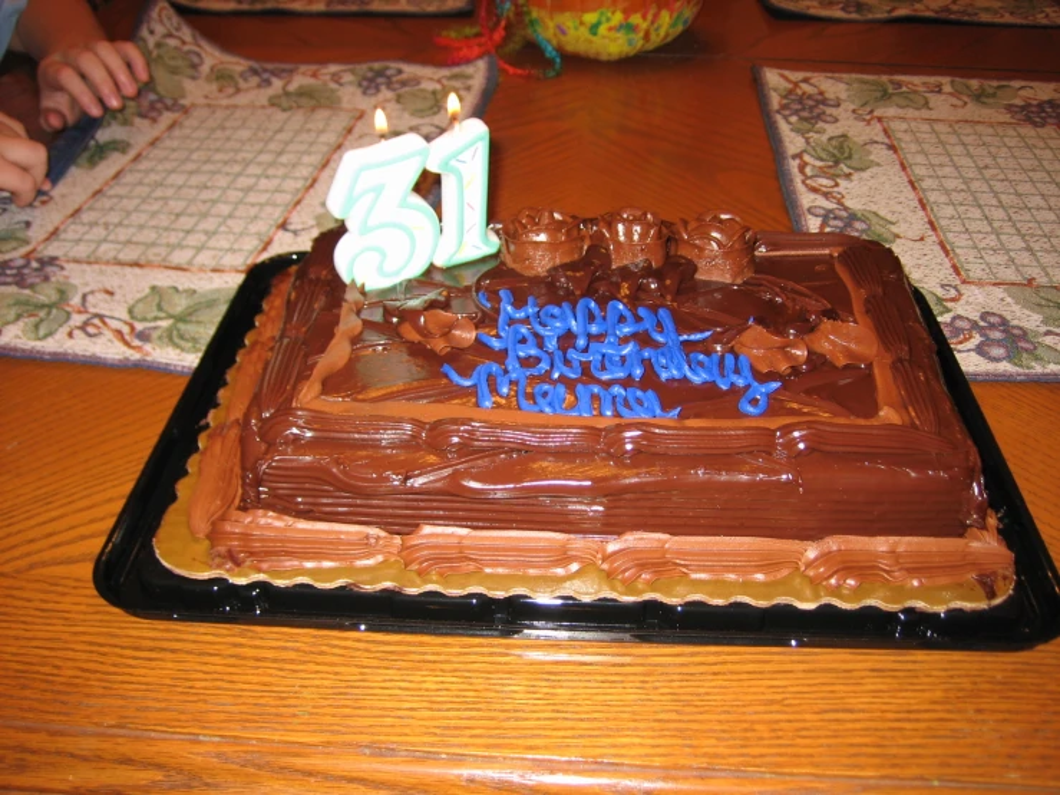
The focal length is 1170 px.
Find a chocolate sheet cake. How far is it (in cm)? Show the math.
Position in the image: (598, 428)
Endpoints: (214, 428), (966, 434)
Span in pixels = sqrt((966 - 214)^2 + (434 - 428)^2) = 752 px
Real span ≈ 31.0 cm
Distance = focal length * real span / span in pixels = 1170 * 31.0 / 752 = 48.2 cm
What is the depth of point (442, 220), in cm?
55.0
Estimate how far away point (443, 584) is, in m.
0.47
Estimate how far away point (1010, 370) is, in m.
0.58
